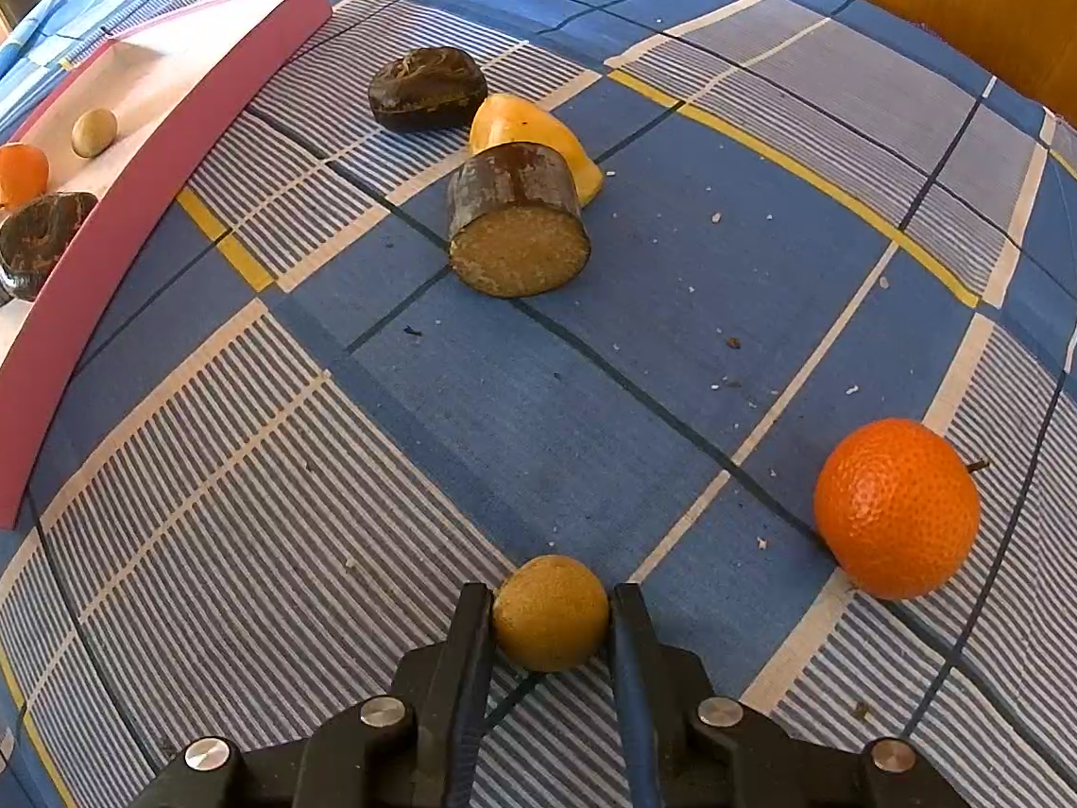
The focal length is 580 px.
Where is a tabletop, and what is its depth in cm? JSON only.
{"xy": [751, 241], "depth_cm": 16.3}
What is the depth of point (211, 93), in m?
0.18
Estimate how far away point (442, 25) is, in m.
0.22
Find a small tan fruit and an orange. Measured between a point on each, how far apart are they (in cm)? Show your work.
Small tan fruit: at (550, 611), depth: about 10.7 cm
Orange: at (897, 510), depth: about 9.9 cm
Offset in the image plane: about 7.1 cm
Depth offset = 10.7 - 9.9 = 0.8 cm
Straight-line distance = sqrt(offset in the image plane^2 + depth offset^2) = sqrt(7.1^2 + 0.8^2) = 7.1 cm
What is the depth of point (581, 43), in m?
0.21
